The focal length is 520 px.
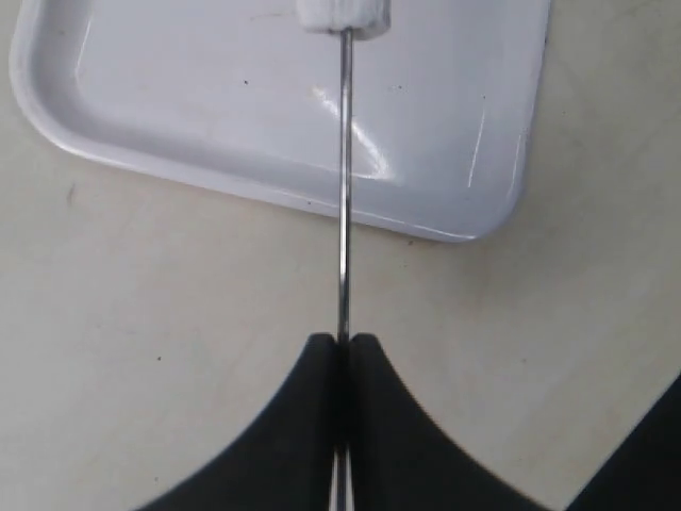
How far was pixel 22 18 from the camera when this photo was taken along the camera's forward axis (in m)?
0.182

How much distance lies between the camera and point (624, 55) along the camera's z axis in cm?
26.1

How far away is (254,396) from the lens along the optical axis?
0.198m

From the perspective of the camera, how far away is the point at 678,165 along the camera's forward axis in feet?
0.870

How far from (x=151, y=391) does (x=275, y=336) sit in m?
0.047

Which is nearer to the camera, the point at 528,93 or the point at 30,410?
the point at 30,410

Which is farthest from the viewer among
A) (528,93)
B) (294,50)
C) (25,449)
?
(528,93)

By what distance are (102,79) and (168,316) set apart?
3.47 inches

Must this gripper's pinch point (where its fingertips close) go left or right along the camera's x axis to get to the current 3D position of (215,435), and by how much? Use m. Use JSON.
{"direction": "left", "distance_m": 0.047}

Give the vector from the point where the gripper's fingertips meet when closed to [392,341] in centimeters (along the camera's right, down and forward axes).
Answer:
(2.0, 1.3, 9.5)

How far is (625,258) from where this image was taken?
0.251 m

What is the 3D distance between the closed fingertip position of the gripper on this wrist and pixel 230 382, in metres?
0.090

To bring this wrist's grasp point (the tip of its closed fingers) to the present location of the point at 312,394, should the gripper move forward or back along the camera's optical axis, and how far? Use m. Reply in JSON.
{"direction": "back", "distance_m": 0.031}

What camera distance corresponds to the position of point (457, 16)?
0.234 meters

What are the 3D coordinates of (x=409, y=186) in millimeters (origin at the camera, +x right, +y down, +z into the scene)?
(30, -19, 220)

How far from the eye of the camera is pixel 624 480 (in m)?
0.240

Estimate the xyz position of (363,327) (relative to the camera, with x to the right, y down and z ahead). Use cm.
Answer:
(1.0, 3.9, 21.2)

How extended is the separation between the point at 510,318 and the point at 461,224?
49mm

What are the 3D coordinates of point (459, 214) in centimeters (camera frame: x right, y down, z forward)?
(5.1, -0.7, 22.2)

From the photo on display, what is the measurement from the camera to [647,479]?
24.4 cm

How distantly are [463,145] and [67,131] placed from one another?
15.4cm

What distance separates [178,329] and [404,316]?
0.294 ft

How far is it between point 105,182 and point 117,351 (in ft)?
0.197

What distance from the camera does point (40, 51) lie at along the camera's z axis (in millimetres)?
179

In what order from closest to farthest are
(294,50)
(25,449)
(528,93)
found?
(25,449) → (294,50) → (528,93)

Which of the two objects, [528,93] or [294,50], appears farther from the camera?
[528,93]
